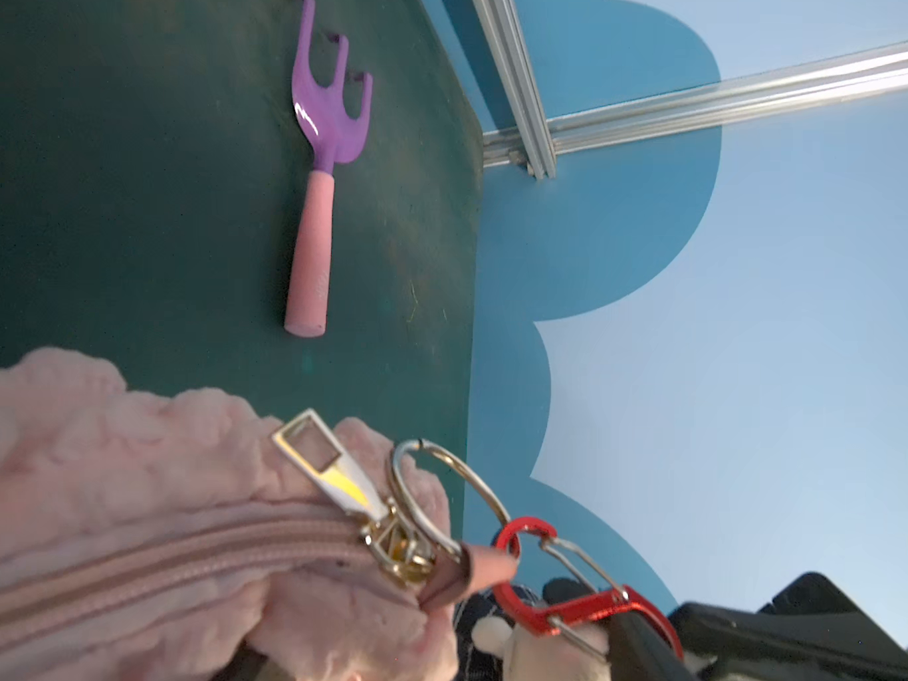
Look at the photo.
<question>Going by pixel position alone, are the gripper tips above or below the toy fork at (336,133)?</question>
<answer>below</answer>
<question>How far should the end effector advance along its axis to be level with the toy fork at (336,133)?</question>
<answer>around 27 cm</answer>
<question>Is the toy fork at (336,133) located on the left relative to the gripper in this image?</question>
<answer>yes</answer>
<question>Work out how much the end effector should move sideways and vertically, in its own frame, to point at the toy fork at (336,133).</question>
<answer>left: 8 cm, then up: 9 cm</answer>
